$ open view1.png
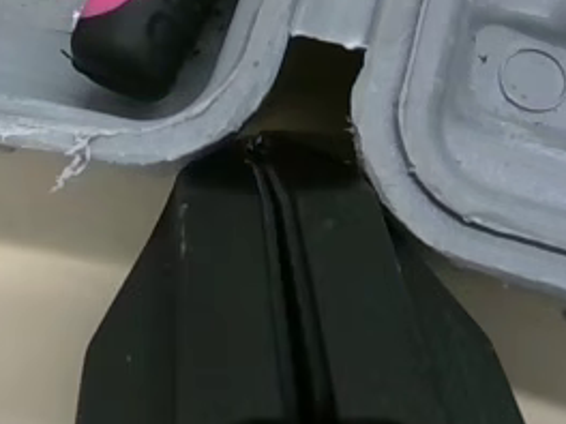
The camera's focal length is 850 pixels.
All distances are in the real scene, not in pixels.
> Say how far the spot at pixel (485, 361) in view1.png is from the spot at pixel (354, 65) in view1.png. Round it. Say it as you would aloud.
three centimetres
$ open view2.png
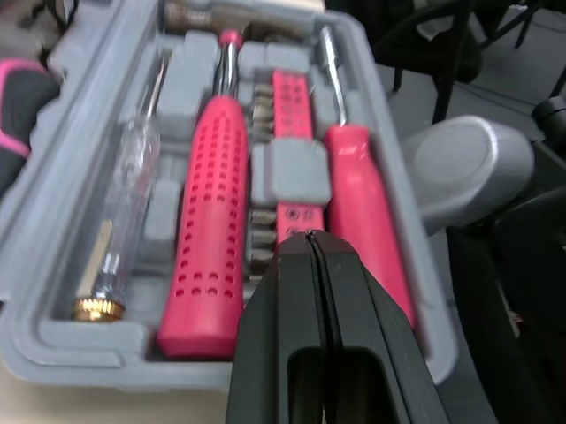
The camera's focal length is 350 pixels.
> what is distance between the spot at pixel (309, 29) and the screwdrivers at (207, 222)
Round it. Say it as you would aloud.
fourteen centimetres
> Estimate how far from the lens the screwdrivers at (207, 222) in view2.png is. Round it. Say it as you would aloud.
eleven centimetres
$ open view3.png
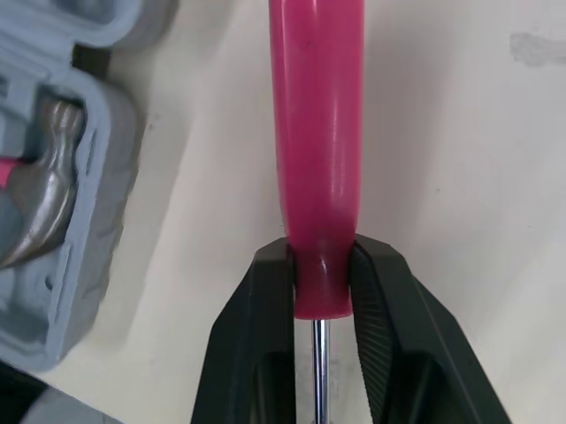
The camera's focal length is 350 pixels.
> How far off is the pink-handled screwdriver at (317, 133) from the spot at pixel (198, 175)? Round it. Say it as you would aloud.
six centimetres
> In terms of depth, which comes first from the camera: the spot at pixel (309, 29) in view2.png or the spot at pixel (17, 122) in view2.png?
the spot at pixel (17, 122) in view2.png
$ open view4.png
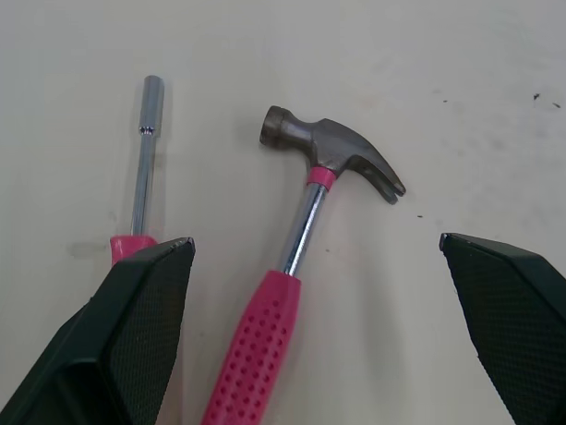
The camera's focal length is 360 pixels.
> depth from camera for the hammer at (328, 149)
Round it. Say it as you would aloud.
seventeen centimetres
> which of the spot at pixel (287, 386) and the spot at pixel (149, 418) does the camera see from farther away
the spot at pixel (287, 386)
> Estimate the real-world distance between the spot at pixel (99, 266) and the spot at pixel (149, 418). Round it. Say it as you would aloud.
ten centimetres
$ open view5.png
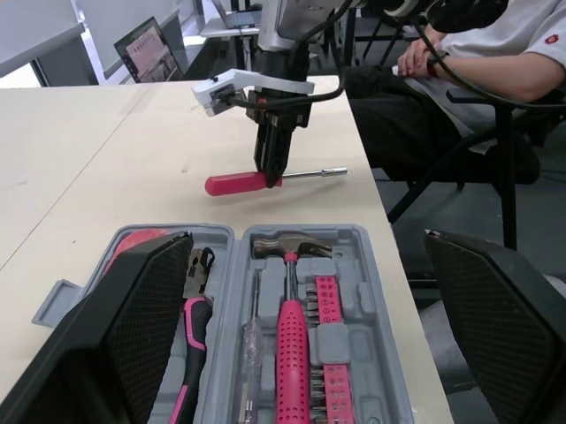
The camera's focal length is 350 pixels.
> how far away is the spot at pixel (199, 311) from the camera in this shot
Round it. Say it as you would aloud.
twenty-seven centimetres
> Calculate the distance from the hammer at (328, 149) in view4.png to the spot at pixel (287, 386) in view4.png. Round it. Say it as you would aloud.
ten centimetres
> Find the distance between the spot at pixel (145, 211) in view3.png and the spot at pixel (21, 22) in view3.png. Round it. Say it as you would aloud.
seven centimetres
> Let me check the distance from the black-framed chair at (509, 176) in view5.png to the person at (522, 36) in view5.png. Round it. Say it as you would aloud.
thirty-four centimetres
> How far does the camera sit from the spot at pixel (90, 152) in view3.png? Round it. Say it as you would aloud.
eleven centimetres
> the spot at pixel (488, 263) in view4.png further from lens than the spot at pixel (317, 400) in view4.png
no
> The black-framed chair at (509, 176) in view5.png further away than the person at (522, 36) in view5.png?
yes
